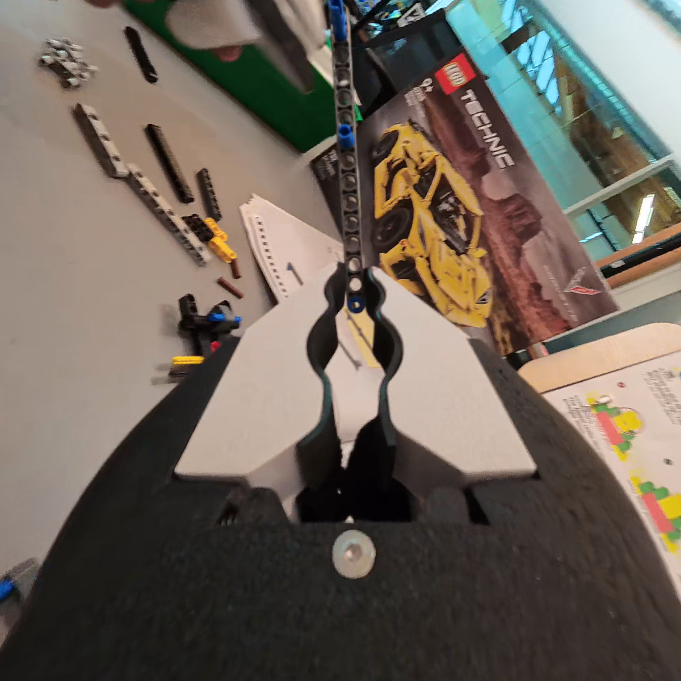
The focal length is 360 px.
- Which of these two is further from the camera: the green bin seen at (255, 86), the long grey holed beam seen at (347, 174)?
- the green bin
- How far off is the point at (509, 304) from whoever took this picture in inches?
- approx. 16.6 inches
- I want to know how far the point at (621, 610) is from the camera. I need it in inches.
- approx. 1.9 inches
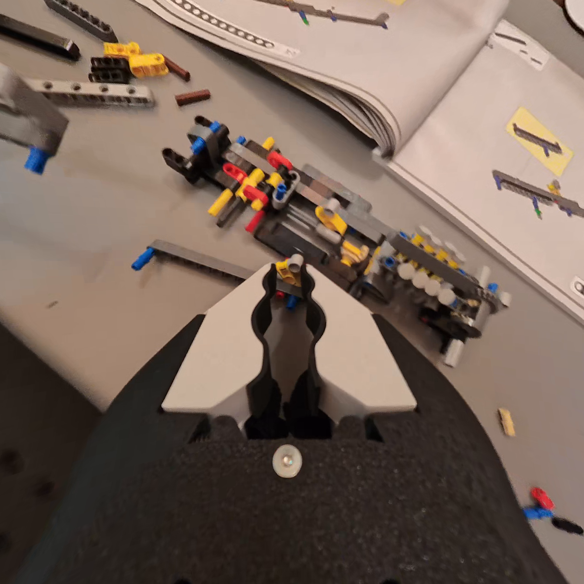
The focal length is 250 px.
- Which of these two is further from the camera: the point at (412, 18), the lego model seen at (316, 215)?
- the point at (412, 18)
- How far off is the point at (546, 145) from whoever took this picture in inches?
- approx. 7.8 inches
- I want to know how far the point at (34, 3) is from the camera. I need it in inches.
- approx. 6.7 inches
